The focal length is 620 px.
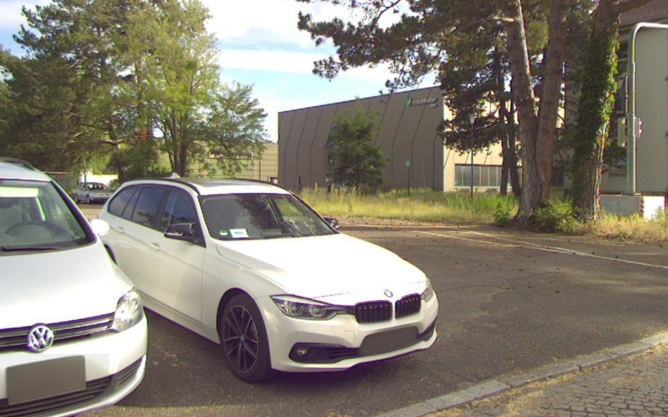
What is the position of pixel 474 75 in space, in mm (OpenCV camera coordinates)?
(9488, -8836, 42781)

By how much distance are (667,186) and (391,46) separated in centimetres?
3486

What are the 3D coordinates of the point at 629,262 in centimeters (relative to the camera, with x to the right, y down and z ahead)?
(500, 86, 1099)

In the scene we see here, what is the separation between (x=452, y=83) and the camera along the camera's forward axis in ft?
145

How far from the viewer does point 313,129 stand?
72.2 meters

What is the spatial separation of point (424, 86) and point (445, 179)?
8.63 meters

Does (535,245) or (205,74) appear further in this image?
(205,74)

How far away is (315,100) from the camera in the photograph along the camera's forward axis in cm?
7157

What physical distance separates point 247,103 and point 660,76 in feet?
90.9

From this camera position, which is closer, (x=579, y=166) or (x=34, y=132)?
(x=579, y=166)

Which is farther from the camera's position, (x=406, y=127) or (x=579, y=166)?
(x=406, y=127)

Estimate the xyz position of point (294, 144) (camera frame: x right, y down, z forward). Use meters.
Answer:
(-4.97, -7.49, 75.12)

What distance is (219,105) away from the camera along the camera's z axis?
4309 centimetres

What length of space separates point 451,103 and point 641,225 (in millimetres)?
35294

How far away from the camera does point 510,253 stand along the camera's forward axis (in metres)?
11.8

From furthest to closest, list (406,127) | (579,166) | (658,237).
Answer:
1. (406,127)
2. (579,166)
3. (658,237)

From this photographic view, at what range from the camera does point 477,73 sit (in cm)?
4924

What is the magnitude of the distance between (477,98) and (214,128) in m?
18.1

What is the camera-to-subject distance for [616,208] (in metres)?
19.4

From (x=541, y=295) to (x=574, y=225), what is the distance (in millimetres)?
9162

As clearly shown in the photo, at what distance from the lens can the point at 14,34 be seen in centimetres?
4524

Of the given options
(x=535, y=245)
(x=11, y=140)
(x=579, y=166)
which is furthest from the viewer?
(x=11, y=140)

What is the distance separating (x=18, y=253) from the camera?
12.3ft
